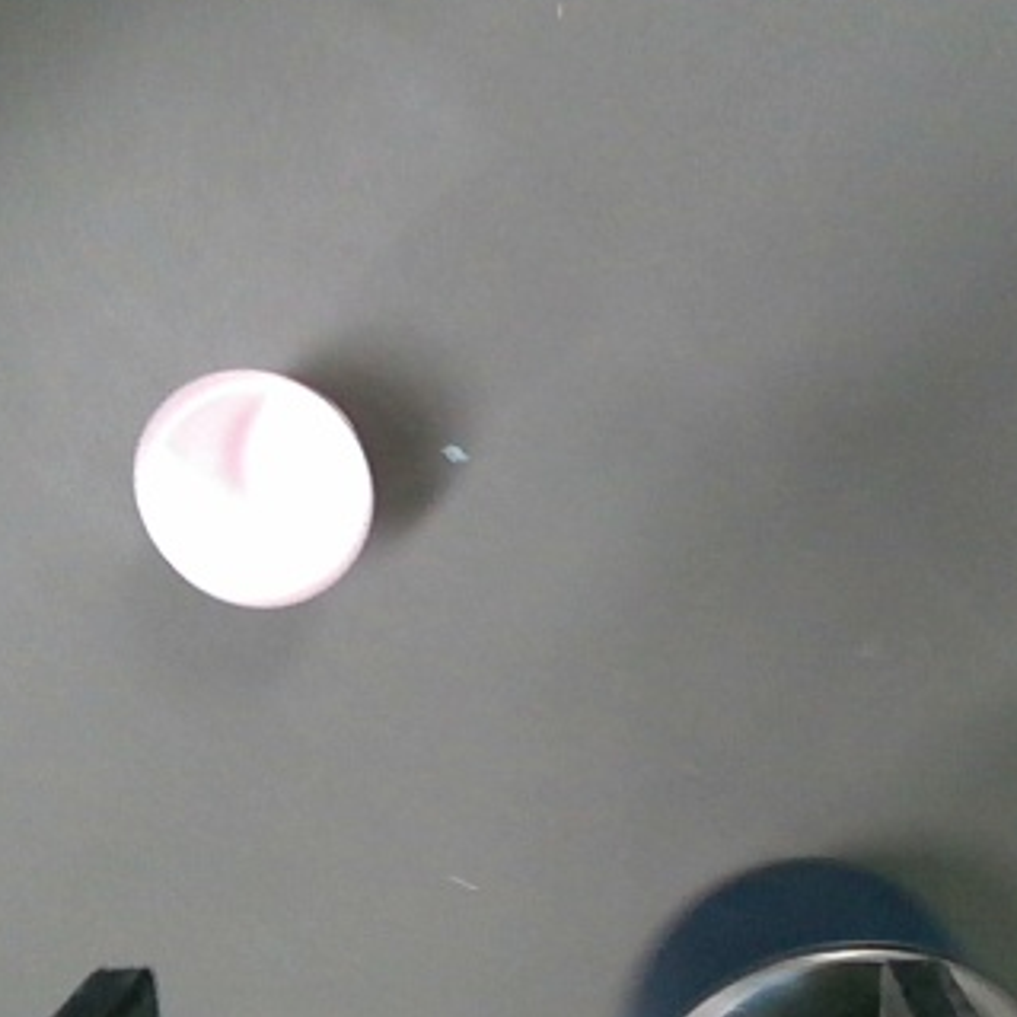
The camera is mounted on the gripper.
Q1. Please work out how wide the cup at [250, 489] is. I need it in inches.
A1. The real width of the cup at [250, 489] is roughly 3.1 inches.

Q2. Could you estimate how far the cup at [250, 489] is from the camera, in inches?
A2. In this image, the depth of the cup at [250, 489] is roughly 16.9 inches.

